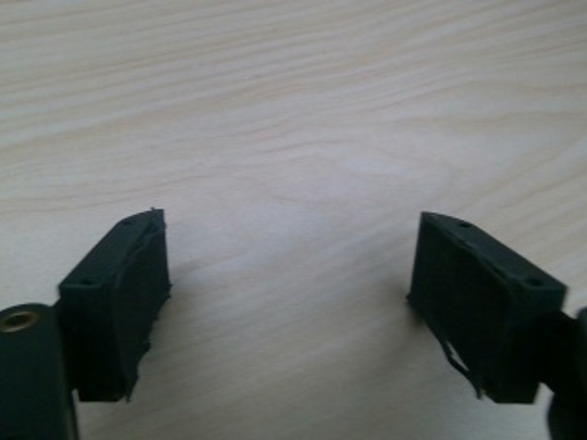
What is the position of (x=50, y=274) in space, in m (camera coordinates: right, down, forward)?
(-0.066, 0.015, 0.102)

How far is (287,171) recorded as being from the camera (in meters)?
0.126

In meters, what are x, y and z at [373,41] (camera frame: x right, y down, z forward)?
(0.031, -0.071, 0.160)

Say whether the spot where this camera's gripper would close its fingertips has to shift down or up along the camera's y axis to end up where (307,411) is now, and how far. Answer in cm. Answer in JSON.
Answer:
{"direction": "down", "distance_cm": 3.7}

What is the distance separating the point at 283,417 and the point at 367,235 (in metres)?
0.054

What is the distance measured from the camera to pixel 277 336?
10.1cm

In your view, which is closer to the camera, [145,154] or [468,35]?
[145,154]

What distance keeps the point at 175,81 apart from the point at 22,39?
6.5cm

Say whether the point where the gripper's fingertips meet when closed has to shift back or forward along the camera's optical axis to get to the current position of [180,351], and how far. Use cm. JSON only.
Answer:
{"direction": "back", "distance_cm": 1.7}

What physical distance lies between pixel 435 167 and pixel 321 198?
0.040 meters

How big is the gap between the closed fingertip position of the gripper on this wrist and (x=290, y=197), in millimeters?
16

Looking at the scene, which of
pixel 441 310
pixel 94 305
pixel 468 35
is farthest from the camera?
pixel 468 35

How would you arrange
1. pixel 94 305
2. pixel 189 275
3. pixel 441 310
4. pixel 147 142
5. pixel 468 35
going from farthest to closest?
pixel 468 35
pixel 147 142
pixel 189 275
pixel 441 310
pixel 94 305

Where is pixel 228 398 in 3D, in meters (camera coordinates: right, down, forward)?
(-0.015, 0.042, 0.093)

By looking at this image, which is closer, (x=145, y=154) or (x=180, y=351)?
(x=180, y=351)

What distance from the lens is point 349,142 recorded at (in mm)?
134

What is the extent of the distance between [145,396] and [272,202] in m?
0.062

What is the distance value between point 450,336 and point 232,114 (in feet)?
0.312

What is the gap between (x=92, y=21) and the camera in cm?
15.2

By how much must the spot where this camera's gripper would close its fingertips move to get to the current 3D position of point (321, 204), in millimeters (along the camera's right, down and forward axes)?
(9, -12, 8)

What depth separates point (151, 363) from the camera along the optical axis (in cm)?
9.4

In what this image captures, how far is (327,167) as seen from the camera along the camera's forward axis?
128 millimetres

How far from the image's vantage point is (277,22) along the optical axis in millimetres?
161

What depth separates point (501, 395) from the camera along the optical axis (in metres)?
0.071

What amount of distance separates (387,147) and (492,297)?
0.074m

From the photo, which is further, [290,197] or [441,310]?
[290,197]

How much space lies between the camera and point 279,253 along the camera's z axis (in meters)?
0.112
